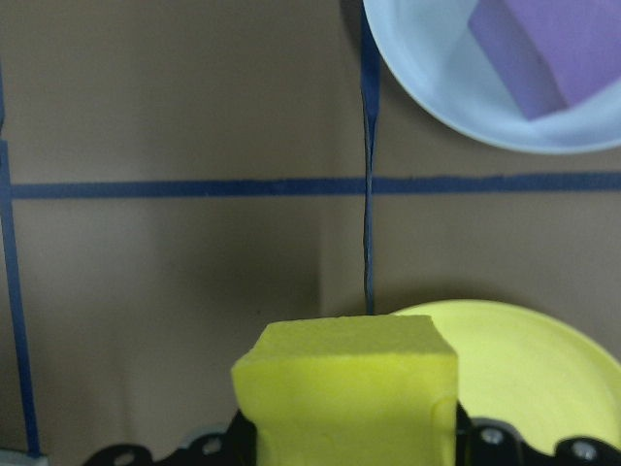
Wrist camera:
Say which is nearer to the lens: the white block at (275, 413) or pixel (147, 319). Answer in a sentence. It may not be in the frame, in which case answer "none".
none

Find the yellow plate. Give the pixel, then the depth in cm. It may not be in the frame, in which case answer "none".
(528, 373), 24.4 cm

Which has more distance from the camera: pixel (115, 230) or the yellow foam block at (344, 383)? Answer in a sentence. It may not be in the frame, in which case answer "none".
For the yellow foam block at (344, 383) versus pixel (115, 230), the deeper object is pixel (115, 230).

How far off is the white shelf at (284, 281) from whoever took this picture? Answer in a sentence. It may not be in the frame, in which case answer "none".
none

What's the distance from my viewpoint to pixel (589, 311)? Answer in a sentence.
The distance between the lens and pixel (589, 311) is 23.8 cm.

